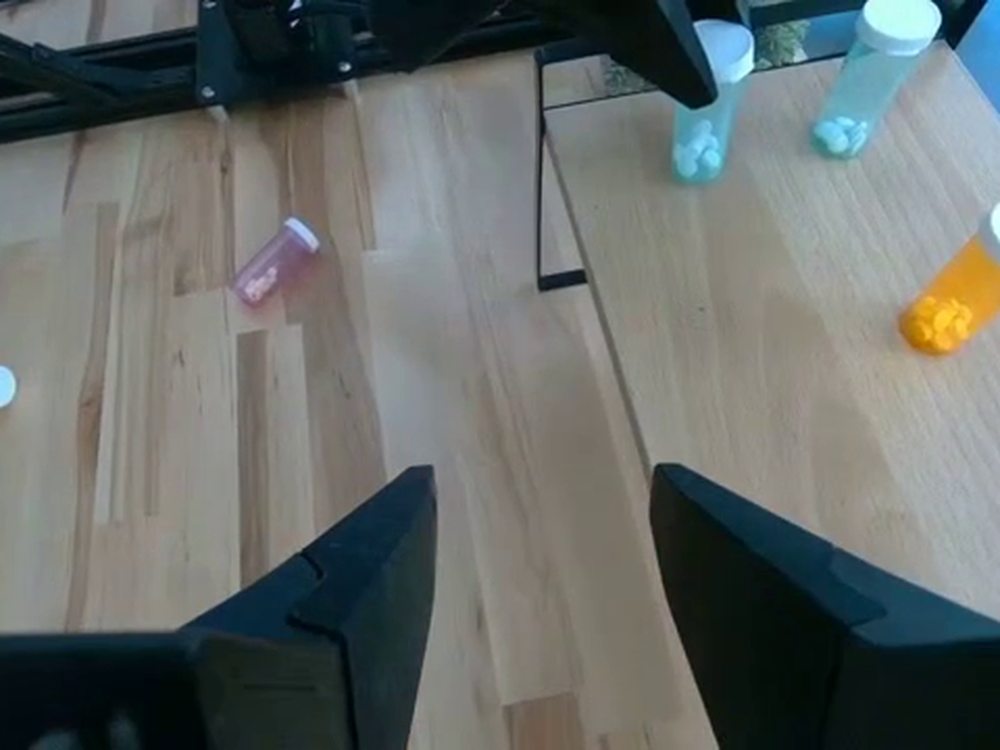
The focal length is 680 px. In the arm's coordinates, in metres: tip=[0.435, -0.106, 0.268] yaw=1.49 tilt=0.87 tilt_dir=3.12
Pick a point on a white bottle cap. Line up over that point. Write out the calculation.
White bottle cap: pixel (901, 38)
Spot straight below the gripper: (547, 666)
Error right in the picture: about 0.133 m
Error up in the picture: about 0.184 m
Picture right, in the arm's axes = (cos(yaw), sin(yaw)) = (cos(1.49), sin(1.49)) = (0.081, 0.997)
Picture up, in the arm's axes = (-sin(yaw), cos(yaw)) = (-0.997, 0.081)
Move = error right * picture right + error up * picture up = 0.133 * (0.081, 0.997) + 0.184 * (-0.997, 0.081) = (-0.173, 0.148) m
Target = tip + move = (0.435, -0.106) + (-0.173, 0.148) = (0.262, 0.042) m
Distance to move = sqrt((-0.173)^2 + 0.148^2) = 0.228 m
Lined up to begin with (within 0.02 m)? 0.228 >= 0.02, so no
